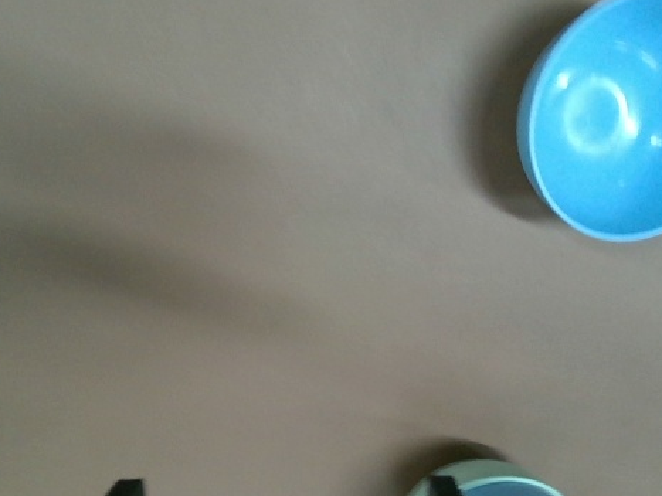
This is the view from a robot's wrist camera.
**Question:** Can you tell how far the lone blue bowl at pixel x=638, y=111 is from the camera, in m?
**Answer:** Roughly 0.348 metres from the viewpoint.

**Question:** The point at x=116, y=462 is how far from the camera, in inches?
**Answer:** The camera is 14.6 inches from the point at x=116, y=462.

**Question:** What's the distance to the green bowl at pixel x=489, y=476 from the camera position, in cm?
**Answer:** Maybe 36.2 centimetres.

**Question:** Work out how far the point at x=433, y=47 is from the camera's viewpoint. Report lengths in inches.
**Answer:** I'd estimate 13.2 inches.

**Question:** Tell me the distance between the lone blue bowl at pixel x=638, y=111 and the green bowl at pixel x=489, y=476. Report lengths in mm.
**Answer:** Approximately 254 millimetres.

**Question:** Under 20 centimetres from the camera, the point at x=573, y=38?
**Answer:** No

